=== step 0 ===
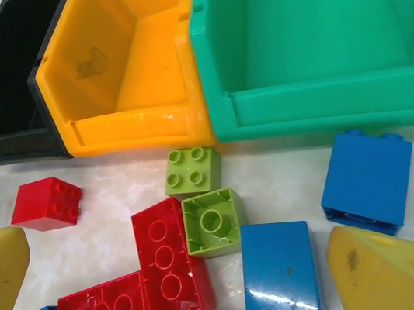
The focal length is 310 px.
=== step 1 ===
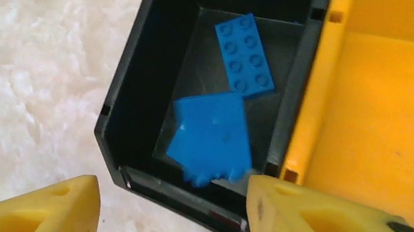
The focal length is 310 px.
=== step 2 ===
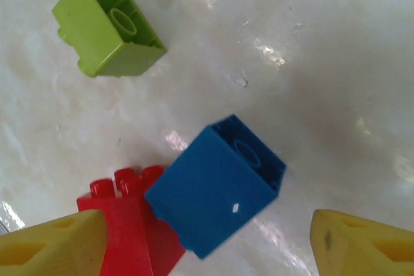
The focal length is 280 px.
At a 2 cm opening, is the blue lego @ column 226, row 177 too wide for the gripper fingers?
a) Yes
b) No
a)
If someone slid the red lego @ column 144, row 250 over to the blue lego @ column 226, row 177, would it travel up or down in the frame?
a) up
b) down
a)
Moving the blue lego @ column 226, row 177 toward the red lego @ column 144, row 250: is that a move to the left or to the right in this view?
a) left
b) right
a)
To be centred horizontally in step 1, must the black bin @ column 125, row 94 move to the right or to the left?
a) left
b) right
b)
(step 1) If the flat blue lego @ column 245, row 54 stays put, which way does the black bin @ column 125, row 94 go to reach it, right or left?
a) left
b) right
b)
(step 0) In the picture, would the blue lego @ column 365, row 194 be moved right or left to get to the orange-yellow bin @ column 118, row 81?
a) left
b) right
a)
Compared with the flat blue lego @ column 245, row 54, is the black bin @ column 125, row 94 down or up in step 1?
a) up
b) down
b)
